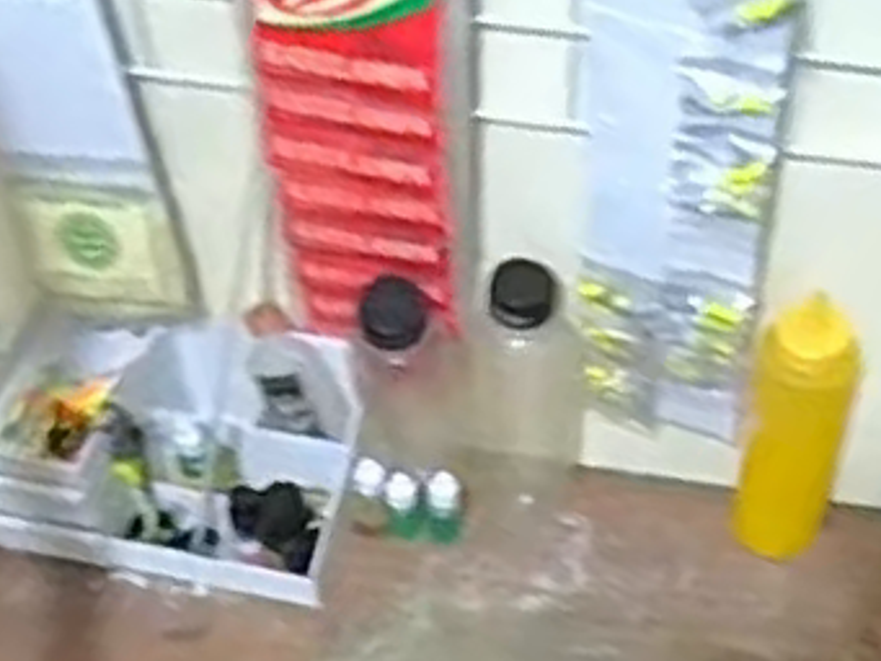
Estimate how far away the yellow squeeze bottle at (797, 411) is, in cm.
87.5
